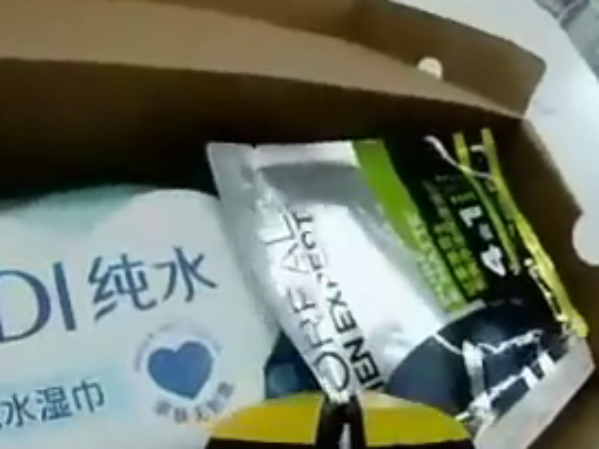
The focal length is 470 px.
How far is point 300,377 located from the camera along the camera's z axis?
12.0cm

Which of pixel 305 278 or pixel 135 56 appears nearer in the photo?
pixel 135 56

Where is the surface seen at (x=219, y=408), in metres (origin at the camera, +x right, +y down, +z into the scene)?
(-0.020, 0.044, 0.106)

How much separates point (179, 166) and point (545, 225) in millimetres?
180

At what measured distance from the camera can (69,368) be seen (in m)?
0.094

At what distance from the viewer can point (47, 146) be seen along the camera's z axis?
11.5 cm

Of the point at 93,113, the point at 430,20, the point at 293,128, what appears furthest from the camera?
the point at 430,20

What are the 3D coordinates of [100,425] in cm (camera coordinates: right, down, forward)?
(-4.5, 4.5, 9.1)

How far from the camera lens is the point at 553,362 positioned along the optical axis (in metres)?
0.172

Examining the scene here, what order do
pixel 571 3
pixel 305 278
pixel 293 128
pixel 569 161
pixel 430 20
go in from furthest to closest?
pixel 571 3
pixel 569 161
pixel 430 20
pixel 293 128
pixel 305 278

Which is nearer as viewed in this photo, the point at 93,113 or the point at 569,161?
the point at 93,113

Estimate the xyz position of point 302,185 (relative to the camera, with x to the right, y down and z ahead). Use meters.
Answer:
(0.001, -0.013, 0.152)

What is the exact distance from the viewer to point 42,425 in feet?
0.279

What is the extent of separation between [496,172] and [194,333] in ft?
0.522

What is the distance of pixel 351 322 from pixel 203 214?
53 mm

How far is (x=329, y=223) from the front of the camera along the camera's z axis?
0.152m

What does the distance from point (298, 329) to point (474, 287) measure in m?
0.076

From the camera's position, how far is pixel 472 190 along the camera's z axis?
191mm

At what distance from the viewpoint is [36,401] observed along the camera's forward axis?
8.7 cm

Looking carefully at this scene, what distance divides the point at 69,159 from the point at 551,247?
218mm

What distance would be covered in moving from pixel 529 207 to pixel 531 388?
4.01 inches

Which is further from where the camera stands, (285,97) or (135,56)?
(285,97)

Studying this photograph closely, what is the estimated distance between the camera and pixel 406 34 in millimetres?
289
